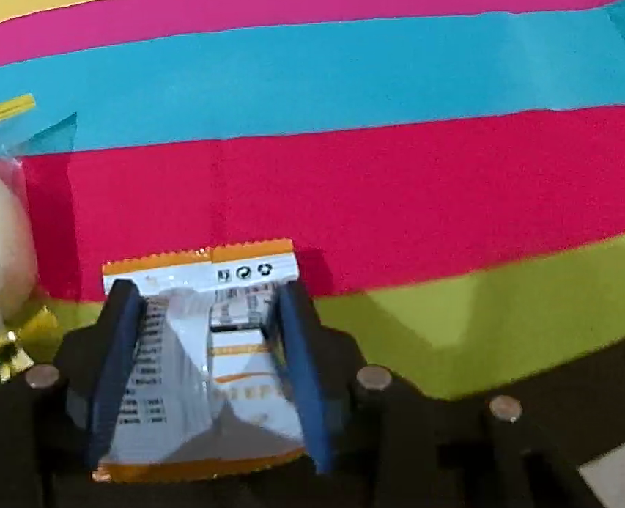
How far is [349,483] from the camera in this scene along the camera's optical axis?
0.133 meters

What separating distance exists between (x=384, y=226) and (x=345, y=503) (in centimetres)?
9.6

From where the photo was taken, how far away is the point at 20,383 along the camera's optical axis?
7.2cm

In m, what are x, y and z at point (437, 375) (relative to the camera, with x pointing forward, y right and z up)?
(0.146, 0.043, -0.041)

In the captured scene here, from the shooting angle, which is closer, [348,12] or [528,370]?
[528,370]

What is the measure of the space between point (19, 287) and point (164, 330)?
60 millimetres

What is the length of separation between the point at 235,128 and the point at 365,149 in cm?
5.2

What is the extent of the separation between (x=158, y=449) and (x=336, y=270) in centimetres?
8.2

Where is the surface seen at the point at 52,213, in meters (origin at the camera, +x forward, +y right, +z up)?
(0.158, -0.102, 0.014)

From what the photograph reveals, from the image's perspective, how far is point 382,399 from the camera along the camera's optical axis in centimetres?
8.6

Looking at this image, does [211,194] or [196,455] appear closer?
[196,455]

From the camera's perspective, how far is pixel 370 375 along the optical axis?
3.63 inches

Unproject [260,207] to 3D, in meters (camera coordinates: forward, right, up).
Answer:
(0.163, -0.019, 0.017)

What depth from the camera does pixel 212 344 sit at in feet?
0.391

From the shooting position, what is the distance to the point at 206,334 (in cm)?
11.9

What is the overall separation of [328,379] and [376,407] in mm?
12

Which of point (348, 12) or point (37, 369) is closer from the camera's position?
point (37, 369)

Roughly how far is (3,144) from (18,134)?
2.1cm

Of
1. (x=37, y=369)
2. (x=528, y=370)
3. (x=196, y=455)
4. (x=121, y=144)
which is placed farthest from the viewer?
(x=121, y=144)

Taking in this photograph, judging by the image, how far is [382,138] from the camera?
175 mm

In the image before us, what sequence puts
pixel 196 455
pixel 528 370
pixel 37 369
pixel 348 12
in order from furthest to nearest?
pixel 348 12, pixel 528 370, pixel 196 455, pixel 37 369

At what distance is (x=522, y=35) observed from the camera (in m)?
0.195

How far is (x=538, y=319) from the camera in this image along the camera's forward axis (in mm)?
152
